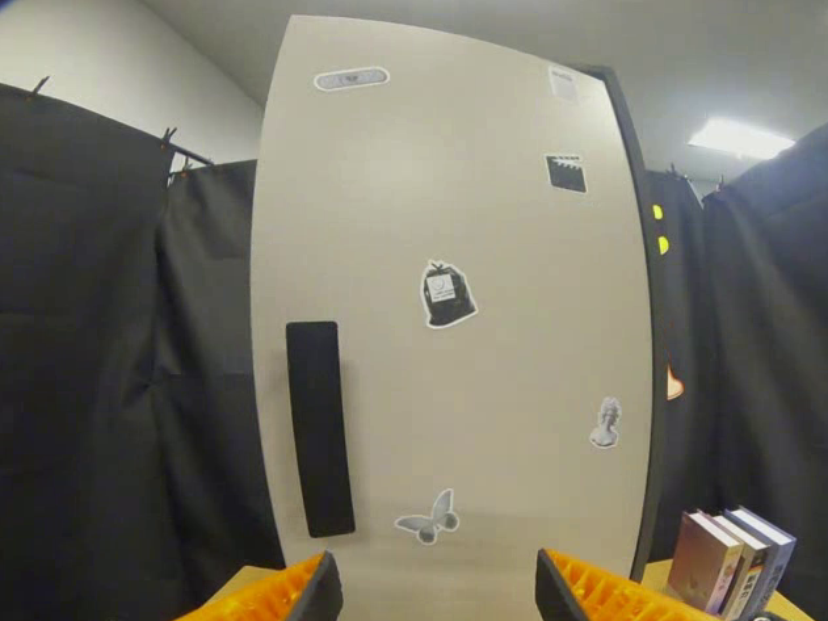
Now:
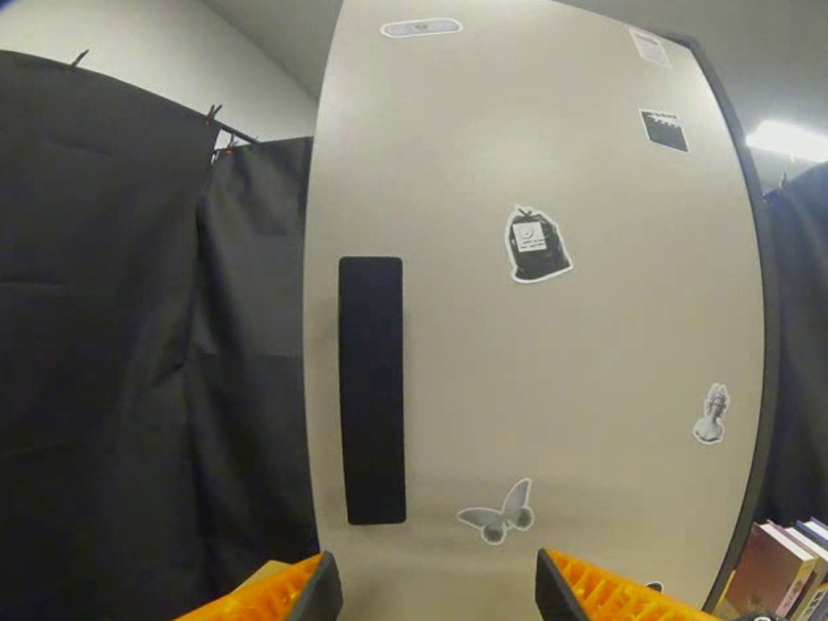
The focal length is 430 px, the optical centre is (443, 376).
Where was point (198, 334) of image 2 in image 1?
[162, 355]
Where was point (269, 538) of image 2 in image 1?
[241, 546]
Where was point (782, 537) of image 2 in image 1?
[711, 525]
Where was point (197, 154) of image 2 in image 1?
[154, 178]
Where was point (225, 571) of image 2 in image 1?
[203, 578]
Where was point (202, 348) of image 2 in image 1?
[167, 369]
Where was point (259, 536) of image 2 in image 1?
[231, 544]
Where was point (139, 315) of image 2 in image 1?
[107, 340]
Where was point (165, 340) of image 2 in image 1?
[132, 363]
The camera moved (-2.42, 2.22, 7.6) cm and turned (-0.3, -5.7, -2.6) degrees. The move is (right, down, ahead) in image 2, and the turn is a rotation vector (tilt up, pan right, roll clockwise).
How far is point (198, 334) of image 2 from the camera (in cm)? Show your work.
Same point in image 1: (162, 355)
Lens distortion: too large to triangulate
Estimated depth ≈ 93.8 cm
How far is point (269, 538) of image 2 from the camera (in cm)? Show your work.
Same point in image 1: (241, 546)
Lens distortion: too large to triangulate
Estimated depth ≈ 88.9 cm
